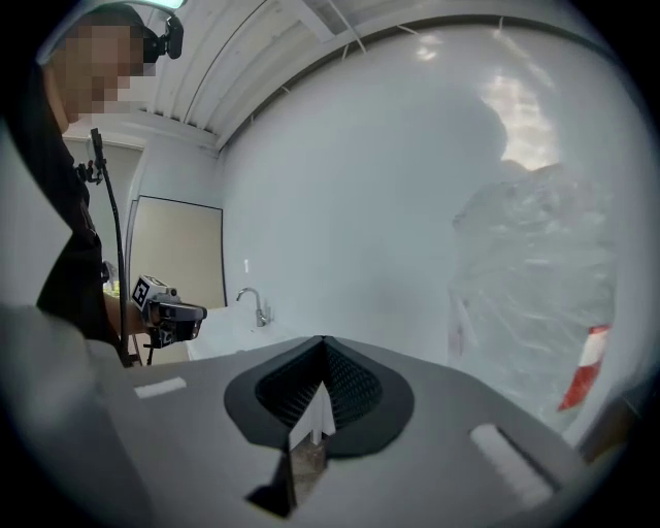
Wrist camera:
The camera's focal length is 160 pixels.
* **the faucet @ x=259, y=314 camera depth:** 951 millimeters
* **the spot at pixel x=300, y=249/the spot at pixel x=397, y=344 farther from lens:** the spot at pixel x=300, y=249
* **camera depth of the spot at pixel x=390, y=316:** 532 millimeters
